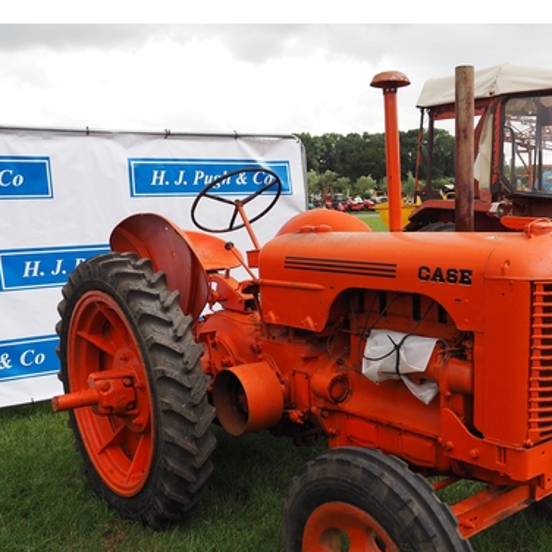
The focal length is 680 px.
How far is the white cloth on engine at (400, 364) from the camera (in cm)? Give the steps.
Opposite edges: (362, 359), (430, 359)
Real size ≈ 25.5 cm
Apparent size = 430 − 362 = 68 px
Distance from the camera = focal length × real size ÷ apparent size = 680 × 25.5 ÷ 68 = 255.0 cm
